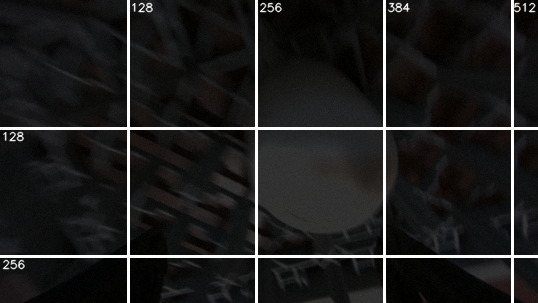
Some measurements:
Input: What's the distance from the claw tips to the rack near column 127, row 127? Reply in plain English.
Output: The separation between the fingertips and the rack near column 127, row 127 measures 6.6 inches.
